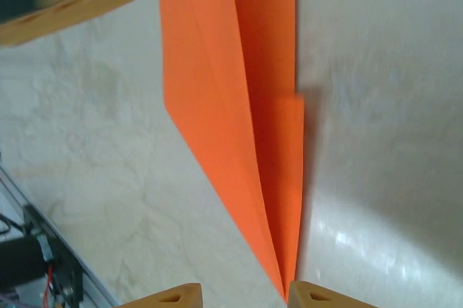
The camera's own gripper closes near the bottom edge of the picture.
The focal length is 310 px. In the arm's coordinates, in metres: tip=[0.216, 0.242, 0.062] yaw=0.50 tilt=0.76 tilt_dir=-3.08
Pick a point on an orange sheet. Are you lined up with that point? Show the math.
Orange sheet: pixel (233, 103)
Spot straight below the gripper: (328, 247)
Gap right in the picture ~ -0.053 m
Gap up in the picture ~ 0.064 m
Picture right, in the arm's axes = (cos(yaw), sin(yaw)) = (cos(0.50), sin(0.50)) = (0.878, 0.479)
Picture up, in the arm's axes = (-sin(yaw), cos(yaw)) = (-0.479, 0.878)
Move = gap right * picture right + gap up * picture up = -0.053 * (0.878, 0.479) + 0.064 * (-0.479, 0.878) = (-0.077, 0.031) m
New position = tip + move = (0.216, 0.242) + (-0.077, 0.031) = (0.139, 0.273) m
Distance to move = sqrt((-0.077)**2 + 0.031**2) = 0.083 m
Lined up (within 0.02 m)? 0.083 >= 0.02, so no
